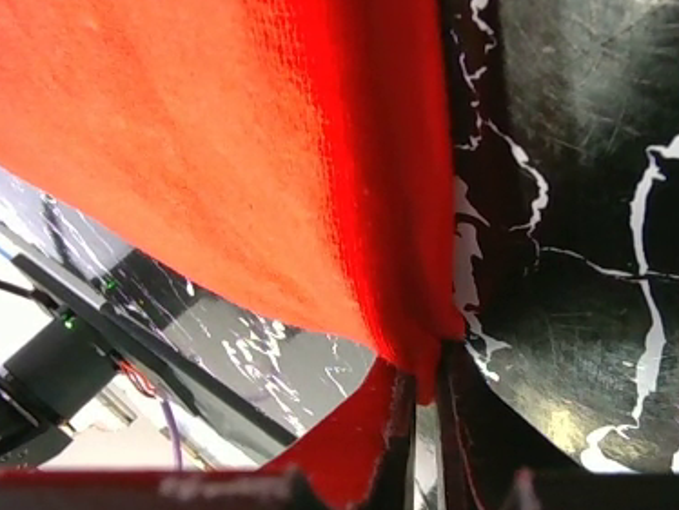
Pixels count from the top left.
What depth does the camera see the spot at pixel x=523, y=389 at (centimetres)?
Roughly 14.1 cm
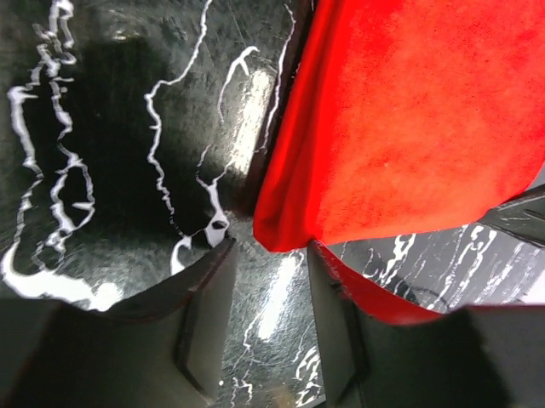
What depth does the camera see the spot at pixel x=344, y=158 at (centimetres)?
Roughly 14.3 cm
